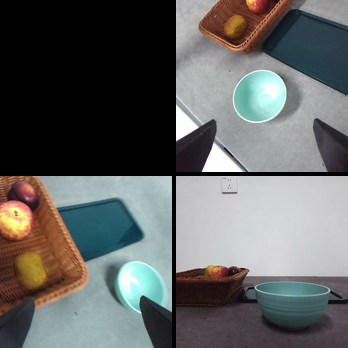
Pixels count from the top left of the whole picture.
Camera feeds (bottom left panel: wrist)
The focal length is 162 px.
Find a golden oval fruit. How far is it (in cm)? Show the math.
Position in the image: (30, 269)
Edge pixels: (24, 253), (36, 287)
Apparent size = sqrt((36 - 24)**2 + (287 - 253)**2) = 36 px
Physical size ~ 6.6 cm
Distance = focal length * physical size / apparent size = 162 * 6.6 / 36 = 29.7 cm
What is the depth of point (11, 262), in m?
0.330
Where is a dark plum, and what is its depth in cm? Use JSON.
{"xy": [24, 193], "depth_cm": 33.5}
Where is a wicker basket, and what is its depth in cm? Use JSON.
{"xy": [67, 253], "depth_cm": 34.3}
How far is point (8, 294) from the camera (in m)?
0.306
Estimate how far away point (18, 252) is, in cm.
34.4
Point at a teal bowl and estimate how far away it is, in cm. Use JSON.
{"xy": [140, 285], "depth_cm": 42.7}
